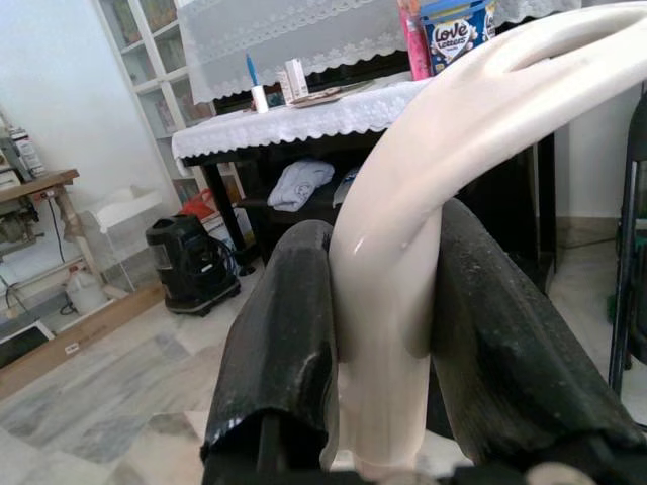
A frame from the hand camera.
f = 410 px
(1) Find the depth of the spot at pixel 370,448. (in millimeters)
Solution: 96 millimeters
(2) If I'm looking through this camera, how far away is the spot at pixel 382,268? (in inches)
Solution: 2.6 inches
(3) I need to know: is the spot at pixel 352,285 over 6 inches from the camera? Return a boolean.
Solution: False
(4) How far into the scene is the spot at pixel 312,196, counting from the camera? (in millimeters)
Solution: 1363 millimeters
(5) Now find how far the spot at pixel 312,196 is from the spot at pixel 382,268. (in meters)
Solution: 1.306 meters
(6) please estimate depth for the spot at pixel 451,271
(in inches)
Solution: 2.6 inches
